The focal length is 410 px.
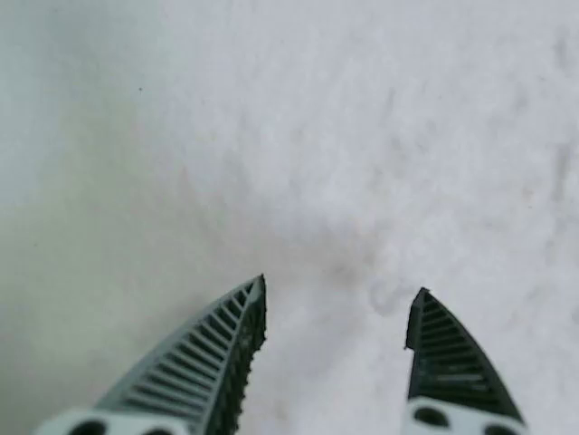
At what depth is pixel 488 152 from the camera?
0.443 ft

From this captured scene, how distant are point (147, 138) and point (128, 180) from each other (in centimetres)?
1.7

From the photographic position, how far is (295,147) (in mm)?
143

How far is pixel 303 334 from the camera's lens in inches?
5.63

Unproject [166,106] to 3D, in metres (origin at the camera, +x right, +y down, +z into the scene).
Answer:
(-0.041, -0.038, 0.148)

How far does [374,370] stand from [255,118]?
0.10 meters

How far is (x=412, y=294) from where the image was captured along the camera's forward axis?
0.14 m

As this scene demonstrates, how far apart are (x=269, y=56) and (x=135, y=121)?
0.175 ft

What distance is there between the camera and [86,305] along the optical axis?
152 millimetres

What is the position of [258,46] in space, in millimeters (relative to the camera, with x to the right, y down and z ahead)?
(-8, -58, 144)

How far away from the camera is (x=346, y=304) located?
14.1 cm

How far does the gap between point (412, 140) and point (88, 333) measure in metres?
0.13

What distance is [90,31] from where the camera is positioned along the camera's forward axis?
0.15m

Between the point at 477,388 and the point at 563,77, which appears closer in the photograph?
the point at 477,388

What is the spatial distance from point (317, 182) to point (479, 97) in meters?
0.06

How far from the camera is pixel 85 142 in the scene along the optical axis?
5.95 inches

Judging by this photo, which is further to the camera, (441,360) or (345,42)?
(345,42)

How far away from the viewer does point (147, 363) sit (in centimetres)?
8.9

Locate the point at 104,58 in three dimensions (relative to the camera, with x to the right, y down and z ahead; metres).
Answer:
(-0.064, -0.056, 0.150)

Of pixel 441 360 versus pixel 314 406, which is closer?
pixel 441 360

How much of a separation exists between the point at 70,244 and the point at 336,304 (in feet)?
0.33
